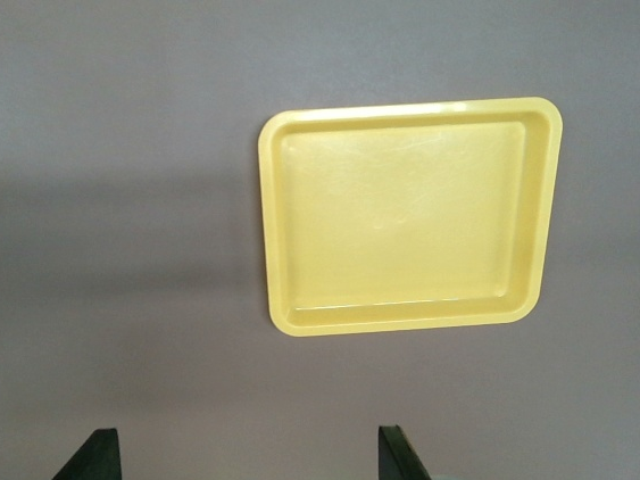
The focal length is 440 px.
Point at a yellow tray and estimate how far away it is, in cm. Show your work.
Location: (407, 216)
Endpoints: (263, 225), (551, 209)
Size in the image = sqrt((551 - 263)^2 + (225 - 209)^2) = 288 px
Real size ≈ 33.8 cm
Distance from the camera = focal length * real size / size in the image = 440 * 33.8 / 288 = 51.6 cm
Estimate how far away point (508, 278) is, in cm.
56.0
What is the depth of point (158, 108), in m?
0.483
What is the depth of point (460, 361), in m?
0.594
